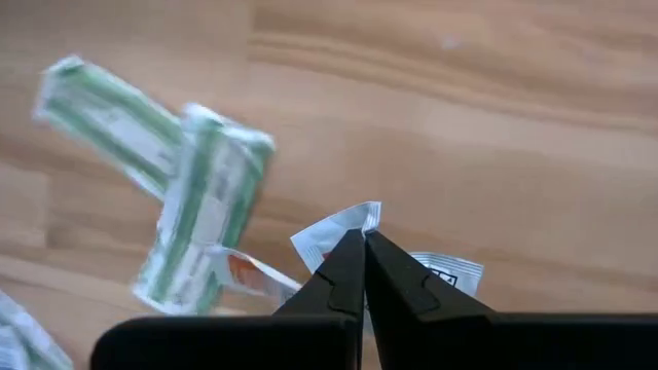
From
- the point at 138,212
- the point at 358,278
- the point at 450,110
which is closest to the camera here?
the point at 358,278

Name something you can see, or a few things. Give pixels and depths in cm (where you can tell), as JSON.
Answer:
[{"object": "green strip packet", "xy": [206, 206], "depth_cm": 14.3}, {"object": "white square packet", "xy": [344, 226]}]

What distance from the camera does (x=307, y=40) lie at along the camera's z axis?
129mm

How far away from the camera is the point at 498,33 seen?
0.121 m

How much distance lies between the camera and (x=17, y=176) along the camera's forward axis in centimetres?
15.2

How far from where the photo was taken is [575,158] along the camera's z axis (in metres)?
0.124

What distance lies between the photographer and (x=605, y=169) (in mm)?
123

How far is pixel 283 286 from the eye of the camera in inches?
5.66

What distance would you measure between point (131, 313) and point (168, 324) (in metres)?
0.150

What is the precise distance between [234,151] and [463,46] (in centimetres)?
9.8

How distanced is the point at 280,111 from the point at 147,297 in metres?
0.105

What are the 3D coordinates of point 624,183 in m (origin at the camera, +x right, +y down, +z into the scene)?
(0.108, -0.001, 0.123)

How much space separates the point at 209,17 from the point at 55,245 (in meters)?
0.127

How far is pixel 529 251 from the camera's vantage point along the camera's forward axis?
13.0 centimetres

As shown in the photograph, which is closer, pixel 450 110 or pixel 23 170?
pixel 450 110

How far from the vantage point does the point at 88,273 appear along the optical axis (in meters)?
0.154

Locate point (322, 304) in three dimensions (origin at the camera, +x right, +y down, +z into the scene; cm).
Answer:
(-0.2, 2.2, 6.0)

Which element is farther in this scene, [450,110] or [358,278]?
[450,110]
